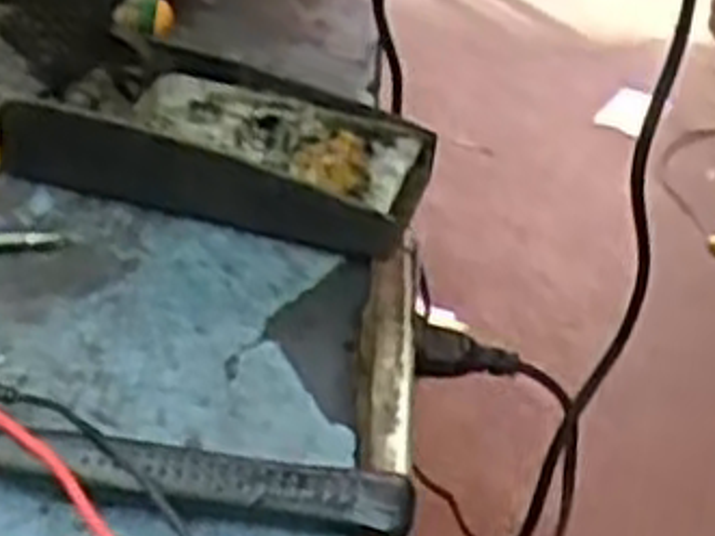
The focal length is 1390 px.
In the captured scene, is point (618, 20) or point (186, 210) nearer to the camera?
point (186, 210)

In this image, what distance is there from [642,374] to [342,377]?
1.280m

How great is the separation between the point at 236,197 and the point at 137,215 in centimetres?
4.3

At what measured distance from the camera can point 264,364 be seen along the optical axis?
469mm

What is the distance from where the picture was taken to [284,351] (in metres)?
0.475

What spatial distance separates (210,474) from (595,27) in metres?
2.340

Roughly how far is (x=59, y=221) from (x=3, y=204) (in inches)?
0.90

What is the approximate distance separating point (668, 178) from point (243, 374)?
1709mm

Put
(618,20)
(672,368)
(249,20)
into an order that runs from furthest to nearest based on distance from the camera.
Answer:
1. (618,20)
2. (672,368)
3. (249,20)

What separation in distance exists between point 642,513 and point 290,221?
114.1 cm

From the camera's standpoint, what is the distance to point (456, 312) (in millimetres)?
1873

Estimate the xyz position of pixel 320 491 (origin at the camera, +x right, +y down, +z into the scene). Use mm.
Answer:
(-11, 66, 410)

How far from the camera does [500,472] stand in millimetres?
1558

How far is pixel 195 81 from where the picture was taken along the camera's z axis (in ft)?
1.883

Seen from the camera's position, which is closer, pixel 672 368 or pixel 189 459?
pixel 189 459

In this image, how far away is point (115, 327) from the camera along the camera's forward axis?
48.2 centimetres

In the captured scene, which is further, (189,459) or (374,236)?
(374,236)

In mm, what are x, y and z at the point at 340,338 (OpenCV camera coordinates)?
(-6, 25, 488)

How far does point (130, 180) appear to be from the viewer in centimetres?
53.3

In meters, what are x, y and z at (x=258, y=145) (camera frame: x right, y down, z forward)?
(-0.041, -0.050, 0.569)

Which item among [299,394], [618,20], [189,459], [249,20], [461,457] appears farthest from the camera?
[618,20]

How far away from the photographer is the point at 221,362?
469 millimetres

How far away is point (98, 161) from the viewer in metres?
0.531
